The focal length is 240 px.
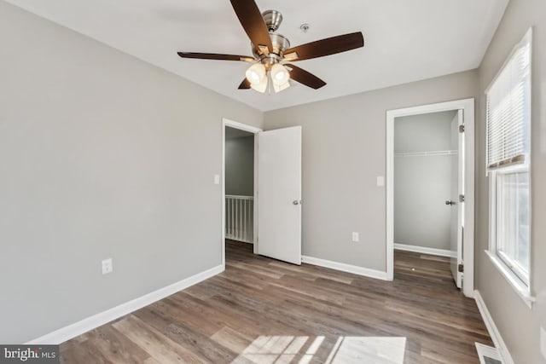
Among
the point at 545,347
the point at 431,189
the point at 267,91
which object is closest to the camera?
the point at 545,347

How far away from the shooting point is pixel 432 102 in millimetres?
2730

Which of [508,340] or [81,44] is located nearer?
[508,340]

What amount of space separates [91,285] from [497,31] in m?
3.83

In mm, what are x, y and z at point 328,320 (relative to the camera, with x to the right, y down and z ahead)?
(487, 1222, 2115)

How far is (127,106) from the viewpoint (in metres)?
2.23

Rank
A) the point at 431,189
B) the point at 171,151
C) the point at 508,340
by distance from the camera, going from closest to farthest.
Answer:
the point at 508,340
the point at 171,151
the point at 431,189

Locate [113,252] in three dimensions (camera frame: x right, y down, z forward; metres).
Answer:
(-1.43, 0.63, 2.13)

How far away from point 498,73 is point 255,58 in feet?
5.87

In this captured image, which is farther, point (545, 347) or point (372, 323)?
point (372, 323)

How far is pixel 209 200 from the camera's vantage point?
3074mm

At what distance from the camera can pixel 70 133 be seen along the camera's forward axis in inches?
74.1

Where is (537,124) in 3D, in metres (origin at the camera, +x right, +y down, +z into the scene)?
(1.35, -0.29, 1.23)

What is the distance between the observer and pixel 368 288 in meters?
2.73

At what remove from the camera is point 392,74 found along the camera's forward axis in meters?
2.64

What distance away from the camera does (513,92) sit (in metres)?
1.54

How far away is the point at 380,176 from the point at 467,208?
92 centimetres

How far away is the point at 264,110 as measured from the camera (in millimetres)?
3990

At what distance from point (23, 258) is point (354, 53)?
307 centimetres

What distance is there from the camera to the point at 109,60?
6.91ft

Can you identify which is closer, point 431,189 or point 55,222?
point 55,222

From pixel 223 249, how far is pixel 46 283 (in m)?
1.80

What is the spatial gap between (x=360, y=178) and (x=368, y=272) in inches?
47.9
